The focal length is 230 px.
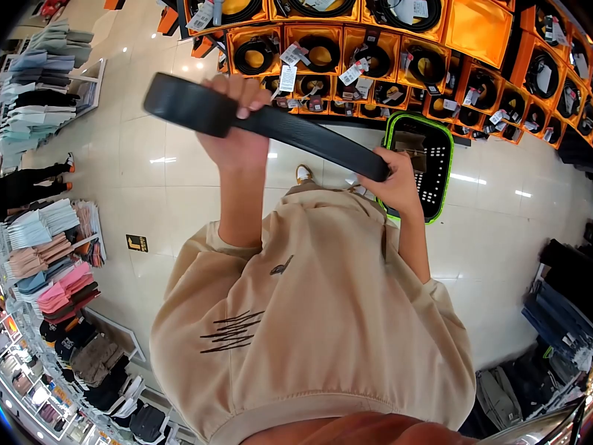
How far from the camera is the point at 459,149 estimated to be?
128.2 cm

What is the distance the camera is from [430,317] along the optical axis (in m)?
0.294

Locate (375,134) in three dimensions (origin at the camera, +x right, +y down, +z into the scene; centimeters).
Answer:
(48.4, -54.4, 128.8)

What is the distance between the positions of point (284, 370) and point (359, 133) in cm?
139.6

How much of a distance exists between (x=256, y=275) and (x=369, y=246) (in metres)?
0.209

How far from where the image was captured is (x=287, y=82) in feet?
1.756

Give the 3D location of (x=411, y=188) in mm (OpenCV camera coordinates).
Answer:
(174, -52, 315)

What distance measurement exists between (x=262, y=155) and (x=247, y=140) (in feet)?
0.098

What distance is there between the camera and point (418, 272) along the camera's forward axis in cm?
36.9

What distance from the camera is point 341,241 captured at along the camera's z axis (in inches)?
15.41

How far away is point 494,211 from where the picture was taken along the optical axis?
128.0cm

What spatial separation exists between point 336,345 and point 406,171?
0.828 feet

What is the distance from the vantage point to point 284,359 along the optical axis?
0.178m

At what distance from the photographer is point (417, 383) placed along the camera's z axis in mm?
177

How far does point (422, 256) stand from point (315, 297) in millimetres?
235

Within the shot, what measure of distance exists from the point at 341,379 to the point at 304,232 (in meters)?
0.228

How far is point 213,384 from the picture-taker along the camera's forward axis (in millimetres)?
161

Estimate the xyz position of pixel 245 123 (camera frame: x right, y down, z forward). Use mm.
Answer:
(-56, -109, 232)
